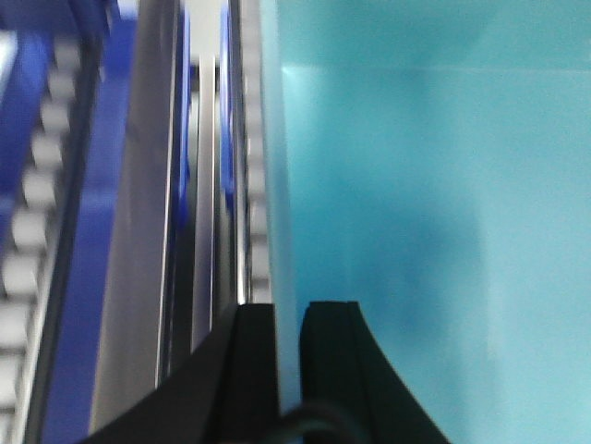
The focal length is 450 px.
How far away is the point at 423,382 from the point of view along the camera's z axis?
0.20 metres

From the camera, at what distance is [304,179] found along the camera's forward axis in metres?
0.22

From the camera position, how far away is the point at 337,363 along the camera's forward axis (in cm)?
8.3

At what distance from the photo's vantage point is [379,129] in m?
0.21

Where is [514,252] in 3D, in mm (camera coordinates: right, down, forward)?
(99, 22, 197)

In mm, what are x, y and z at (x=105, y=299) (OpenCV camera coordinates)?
(-112, 61, 288)

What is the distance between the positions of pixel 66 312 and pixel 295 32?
236mm

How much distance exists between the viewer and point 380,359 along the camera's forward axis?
0.09m

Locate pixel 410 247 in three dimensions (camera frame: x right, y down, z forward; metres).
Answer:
(0.056, 0.020, 0.202)

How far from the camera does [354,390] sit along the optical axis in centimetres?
7.6

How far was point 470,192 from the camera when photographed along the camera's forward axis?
0.20m

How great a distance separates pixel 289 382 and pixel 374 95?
165 millimetres

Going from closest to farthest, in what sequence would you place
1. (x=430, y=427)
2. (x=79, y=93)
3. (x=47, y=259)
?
(x=430, y=427) → (x=47, y=259) → (x=79, y=93)

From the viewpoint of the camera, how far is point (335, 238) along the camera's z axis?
0.689 ft

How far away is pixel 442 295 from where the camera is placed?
0.20 meters

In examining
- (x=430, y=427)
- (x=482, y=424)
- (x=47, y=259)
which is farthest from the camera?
(x=47, y=259)

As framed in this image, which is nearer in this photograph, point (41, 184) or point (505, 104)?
point (505, 104)

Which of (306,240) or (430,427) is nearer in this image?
(430,427)

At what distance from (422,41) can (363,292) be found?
119 mm

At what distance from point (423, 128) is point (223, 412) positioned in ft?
0.55

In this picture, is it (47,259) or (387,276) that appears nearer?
(387,276)

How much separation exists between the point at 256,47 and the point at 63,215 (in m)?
0.21

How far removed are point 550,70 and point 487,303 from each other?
0.12m
